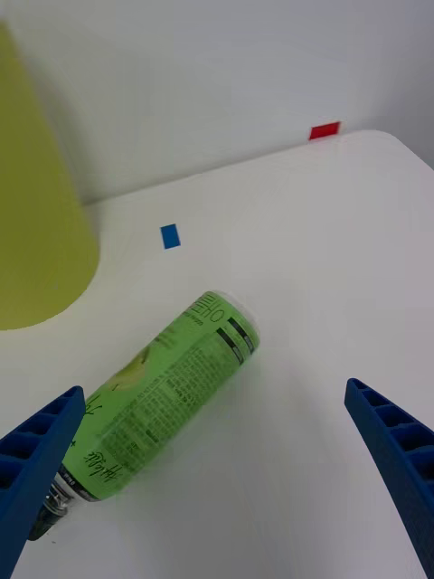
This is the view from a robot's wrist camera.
the bottle grasp width: 6.0 centimeters
the bottle tip-to-tip length: 18.5 centimeters
the bottle camera range: 24.4 centimeters
